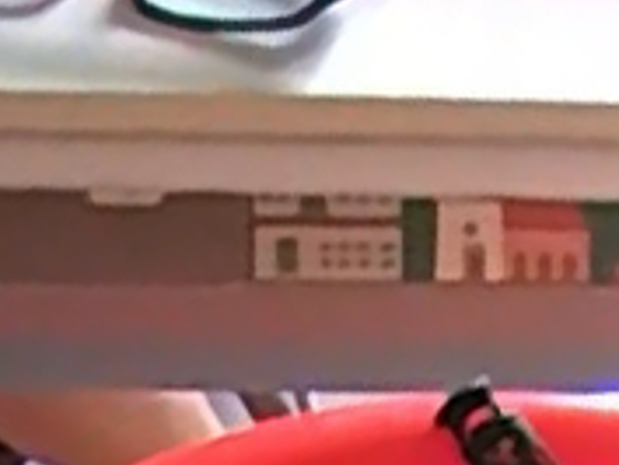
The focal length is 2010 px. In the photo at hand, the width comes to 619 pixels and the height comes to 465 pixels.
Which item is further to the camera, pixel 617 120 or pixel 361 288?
pixel 361 288

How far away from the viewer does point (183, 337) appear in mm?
632

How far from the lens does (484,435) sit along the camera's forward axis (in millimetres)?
388

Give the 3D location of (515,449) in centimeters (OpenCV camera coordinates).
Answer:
(3.9, 4.2, 38.9)

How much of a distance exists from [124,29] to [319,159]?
63mm

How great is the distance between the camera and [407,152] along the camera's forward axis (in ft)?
1.757

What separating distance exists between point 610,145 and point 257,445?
0.618 ft

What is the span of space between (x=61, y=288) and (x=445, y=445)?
0.819 feet

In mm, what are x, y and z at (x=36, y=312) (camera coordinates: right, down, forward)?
(-85, 25, 622)

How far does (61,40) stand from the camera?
1.763 ft

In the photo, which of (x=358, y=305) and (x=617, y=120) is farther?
(x=358, y=305)

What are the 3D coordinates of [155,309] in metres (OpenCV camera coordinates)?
(-0.048, 0.024, 0.625)

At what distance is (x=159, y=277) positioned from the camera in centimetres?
62.2

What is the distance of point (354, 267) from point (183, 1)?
122 mm

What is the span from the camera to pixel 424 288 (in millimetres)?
639

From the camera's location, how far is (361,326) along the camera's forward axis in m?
0.640

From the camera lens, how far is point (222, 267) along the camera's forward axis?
623 millimetres

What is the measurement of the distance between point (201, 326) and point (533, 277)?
0.349 feet

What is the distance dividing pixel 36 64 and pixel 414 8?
105 mm

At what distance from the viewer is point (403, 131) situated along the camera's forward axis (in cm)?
52.9
